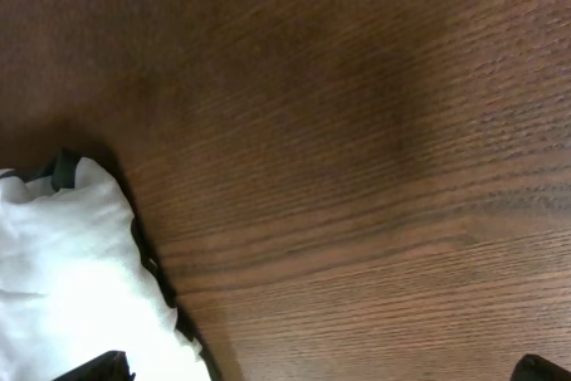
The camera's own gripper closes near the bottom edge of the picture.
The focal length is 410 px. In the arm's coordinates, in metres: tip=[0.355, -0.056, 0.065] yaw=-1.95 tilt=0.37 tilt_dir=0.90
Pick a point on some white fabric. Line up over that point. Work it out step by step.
White fabric: pixel (43, 297)
Where the gripper would land: (388, 257)
Error right in the image ≈ -0.164 m
Error up in the image ≈ -0.035 m
Image right, in the arm's axes = (cos(yaw), sin(yaw)) = (cos(-1.95), sin(-1.95)) = (-0.370, -0.929)
Image up, in the arm's axes = (-sin(yaw), cos(yaw)) = (0.929, -0.370)
Move = error right * image right + error up * image up = -0.164 * (-0.370, -0.929) + (-0.035) * (0.929, -0.370) = (0.028, 0.165) m
Goal = tip + move = (0.355, -0.056) + (0.028, 0.165) = (0.383, 0.109) m
Length of the move = sqrt(0.028^2 + 0.165^2) = 0.167 m
Lined up already (within 0.02 m)? 0.167 >= 0.02, so no
